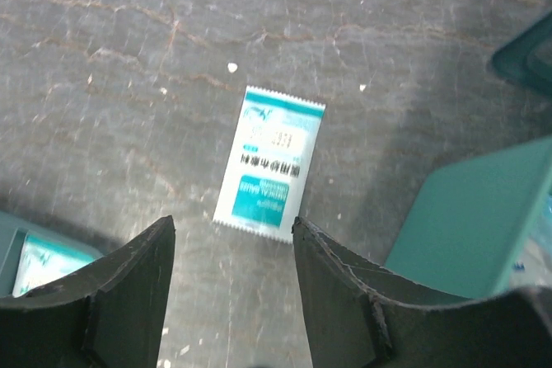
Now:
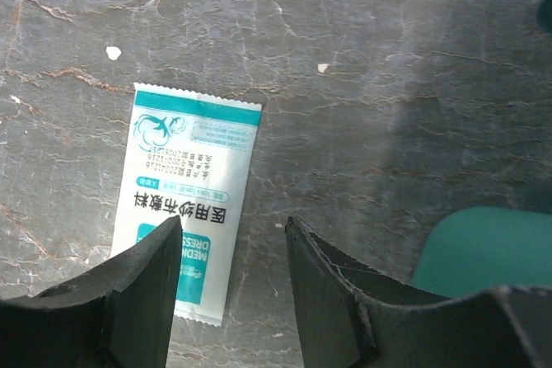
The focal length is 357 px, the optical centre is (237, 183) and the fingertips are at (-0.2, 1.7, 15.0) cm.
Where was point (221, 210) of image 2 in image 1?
[297, 168]
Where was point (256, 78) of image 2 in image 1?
[322, 90]
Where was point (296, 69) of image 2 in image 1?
[346, 87]
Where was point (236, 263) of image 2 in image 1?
[303, 203]
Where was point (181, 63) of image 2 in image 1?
[276, 78]
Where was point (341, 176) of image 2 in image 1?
[371, 153]
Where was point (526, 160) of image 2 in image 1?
[480, 150]
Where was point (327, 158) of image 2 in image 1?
[363, 142]
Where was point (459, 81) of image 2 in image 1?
[442, 101]
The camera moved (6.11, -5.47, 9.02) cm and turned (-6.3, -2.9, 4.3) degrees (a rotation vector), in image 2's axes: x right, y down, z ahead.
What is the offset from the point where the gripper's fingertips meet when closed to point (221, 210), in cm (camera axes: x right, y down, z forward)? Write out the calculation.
In image 1: (297, 168)
Lens distortion: small
Without the rotation = (297, 168) rotated by (6.3, 2.9, -4.3) degrees = (314, 123)
Disparity in x = 314 - 221 = 93 px
Pixels from centre = 314 - 237 = 77 px
Depth = (focal length · move right - pixels from centre · move ahead) / disparity = (357 · 6.11 - 77 · 9.02) / 93 = (2181.27 - 694.54) / 93 = 1486.73 / 93 = 16.0 cm
Right of the camera = (x - centre x) · depth / focal length = (221 - 237) · 16.0 / 357 = -0.7 cm
Down from the camera = (y - centre y) · depth / focal length = (210 - 183) · 16.0 / 357 = 1.2 cm
Offset = (right, down, depth) - fingertips = (-0.7, 1.2, 16.0) - (-0.2, 1.7, 15.0) = (-0.5, -0.5, 1.0) cm
Would closing now pinch that exact spot? maybe
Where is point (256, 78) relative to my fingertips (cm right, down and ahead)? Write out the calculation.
In image 1: (322, 90)
Lens distortion: small
Without the rotation = (322, 90) rotated by (6.3, 2.9, -4.3) degrees = (336, 38)
Disparity in x = 336 - 256 = 80 px
Pixels from centre = 336 - 237 = 99 px
Depth = (focal length · move right - pixels from centre · move ahead) / disparity = (357 · 6.11 - 99 · 9.02) / 80 = (2181.27 - 892.98) / 80 = 1288.29 / 80 = 16.1 cm
Right of the camera = (x - centre x) · depth / focal length = (256 - 237) · 16.1 / 357 = 0.9 cm
Down from the camera = (y - centre y) · depth / focal length = (78 - 183) · 16.1 / 357 = -4.7 cm
Offset = (right, down, depth) - fingertips = (0.9, -4.7, 16.1) - (-0.2, 1.7, 15.0) = (1.1, -6.4, 1.1) cm
Would closing now pinch that exact spot? no
